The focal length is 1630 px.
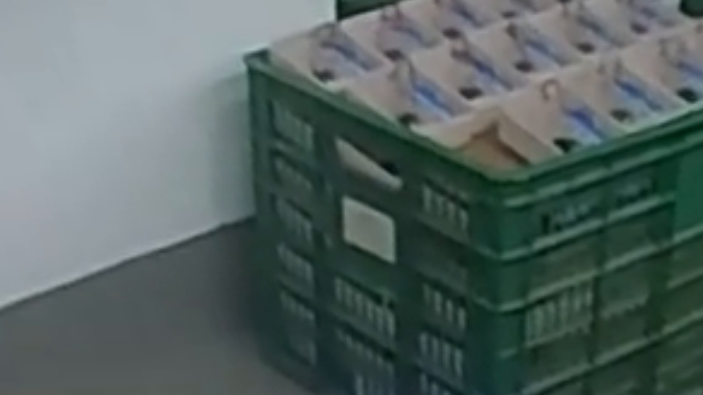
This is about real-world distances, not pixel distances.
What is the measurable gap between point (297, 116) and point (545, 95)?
11.27 inches

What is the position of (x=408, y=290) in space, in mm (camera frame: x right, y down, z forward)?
(65, 106, 1854)

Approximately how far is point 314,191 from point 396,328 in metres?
0.193

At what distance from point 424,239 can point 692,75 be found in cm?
39.1

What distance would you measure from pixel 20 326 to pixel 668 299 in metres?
0.792

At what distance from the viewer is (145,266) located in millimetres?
2036

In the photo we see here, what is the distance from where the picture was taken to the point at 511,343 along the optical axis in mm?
1745

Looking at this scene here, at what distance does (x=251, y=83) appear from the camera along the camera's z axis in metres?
1.934

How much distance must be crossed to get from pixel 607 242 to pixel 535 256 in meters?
0.103

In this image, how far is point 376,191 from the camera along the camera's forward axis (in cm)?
182.3

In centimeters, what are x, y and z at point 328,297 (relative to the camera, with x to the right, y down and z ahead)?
(-2.7, 12.1, 196.3)

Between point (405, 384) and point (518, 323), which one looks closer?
point (518, 323)

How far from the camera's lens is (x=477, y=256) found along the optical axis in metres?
1.732

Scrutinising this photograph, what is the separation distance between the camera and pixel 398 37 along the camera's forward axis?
1.910m

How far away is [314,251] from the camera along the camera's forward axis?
1968 mm

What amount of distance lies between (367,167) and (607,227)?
27.6 centimetres

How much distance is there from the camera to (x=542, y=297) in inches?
70.11

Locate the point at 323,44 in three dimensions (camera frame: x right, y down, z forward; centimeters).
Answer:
(-3.2, -17.6, 189.0)

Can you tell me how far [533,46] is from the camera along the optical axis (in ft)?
6.422

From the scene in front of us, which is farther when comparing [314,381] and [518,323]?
[314,381]
